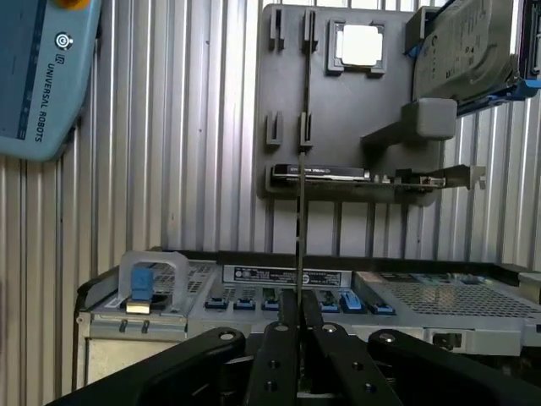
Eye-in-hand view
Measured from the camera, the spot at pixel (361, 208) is 38.8 cm away.
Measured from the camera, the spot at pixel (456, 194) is 39.1 cm away.
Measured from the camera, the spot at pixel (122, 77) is 37.1 cm away.
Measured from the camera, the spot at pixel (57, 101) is 33.3 cm away.
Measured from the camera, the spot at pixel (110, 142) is 37.3 cm away.
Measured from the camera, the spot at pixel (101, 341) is 21.7 cm away.
